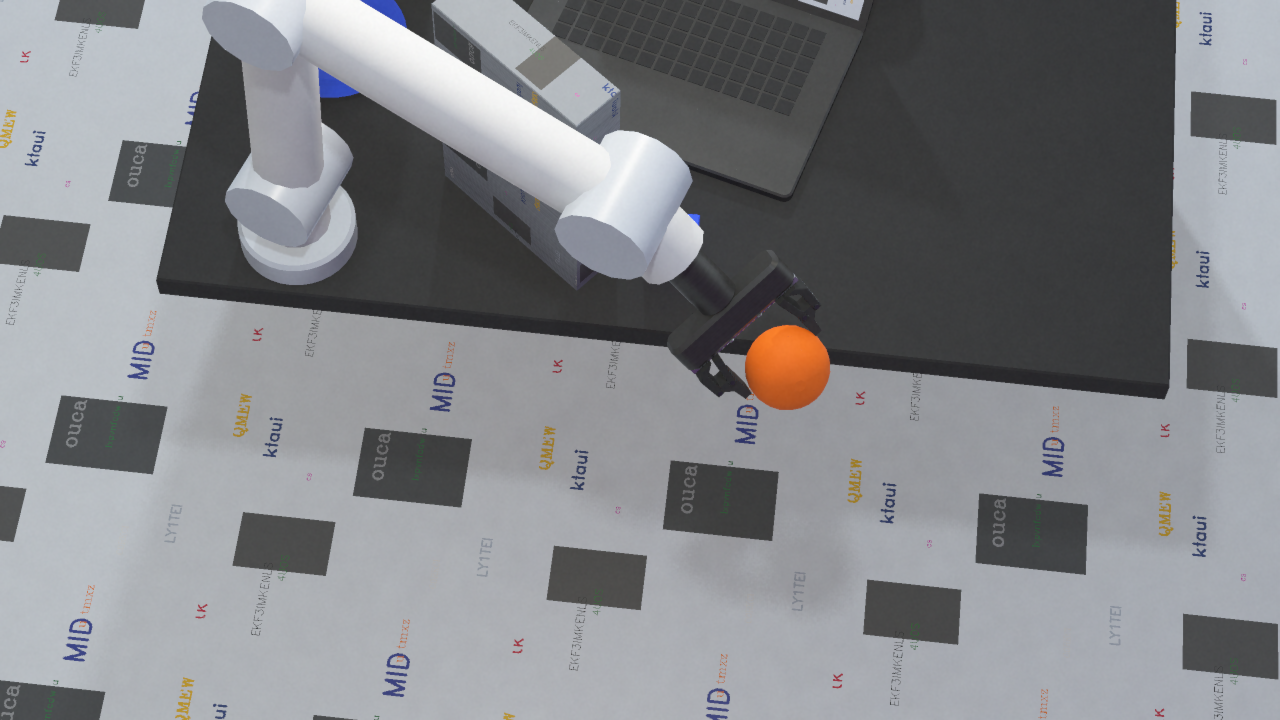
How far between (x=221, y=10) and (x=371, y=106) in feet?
1.600

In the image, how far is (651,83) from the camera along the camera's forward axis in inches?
109.87

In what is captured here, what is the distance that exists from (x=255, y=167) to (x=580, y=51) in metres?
0.411

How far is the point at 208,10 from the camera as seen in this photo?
2.315 meters

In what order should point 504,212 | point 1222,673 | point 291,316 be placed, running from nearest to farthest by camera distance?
point 504,212 < point 1222,673 < point 291,316

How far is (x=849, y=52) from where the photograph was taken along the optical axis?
9.232 feet

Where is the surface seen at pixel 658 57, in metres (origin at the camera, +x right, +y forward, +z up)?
(0.019, 2.806, 0.311)

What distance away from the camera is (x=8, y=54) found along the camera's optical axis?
3.697 metres

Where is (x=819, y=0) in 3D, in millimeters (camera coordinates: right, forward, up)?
(186, 2827, 373)

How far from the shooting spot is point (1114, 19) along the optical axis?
2855mm

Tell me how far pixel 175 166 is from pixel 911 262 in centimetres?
127.8

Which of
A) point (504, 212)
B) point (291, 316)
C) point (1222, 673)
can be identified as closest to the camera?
point (504, 212)

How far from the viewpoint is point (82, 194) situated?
359.2cm

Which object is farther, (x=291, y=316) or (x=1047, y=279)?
(x=291, y=316)

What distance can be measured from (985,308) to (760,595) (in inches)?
29.85

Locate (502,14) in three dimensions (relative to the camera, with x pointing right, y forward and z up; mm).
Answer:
(-125, 2485, 315)

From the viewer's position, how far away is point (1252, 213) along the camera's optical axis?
3.613 metres

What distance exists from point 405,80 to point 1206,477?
4.858 ft

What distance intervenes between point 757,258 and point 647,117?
0.372m

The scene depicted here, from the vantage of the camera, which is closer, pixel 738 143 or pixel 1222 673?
pixel 738 143

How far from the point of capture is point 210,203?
8.942ft

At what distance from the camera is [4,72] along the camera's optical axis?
12.082 ft
